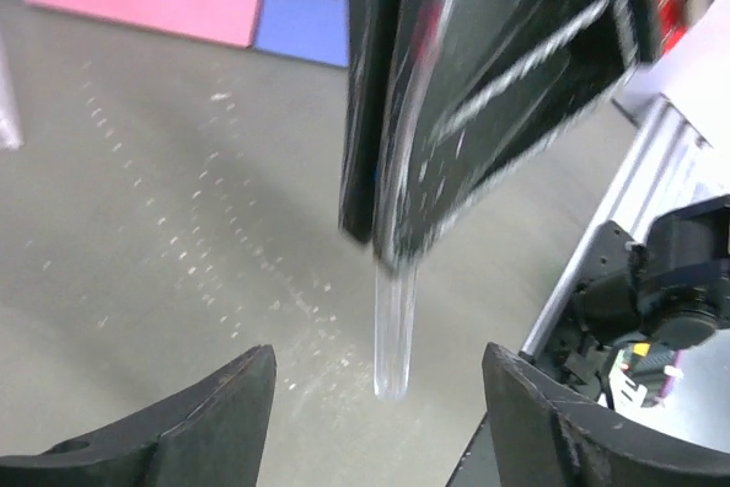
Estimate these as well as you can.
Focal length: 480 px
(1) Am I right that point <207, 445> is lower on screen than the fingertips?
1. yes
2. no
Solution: 1
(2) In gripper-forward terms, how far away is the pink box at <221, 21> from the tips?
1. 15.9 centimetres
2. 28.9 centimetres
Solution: 2
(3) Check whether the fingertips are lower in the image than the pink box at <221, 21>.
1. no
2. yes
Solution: 2
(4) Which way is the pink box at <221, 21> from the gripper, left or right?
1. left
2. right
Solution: 1
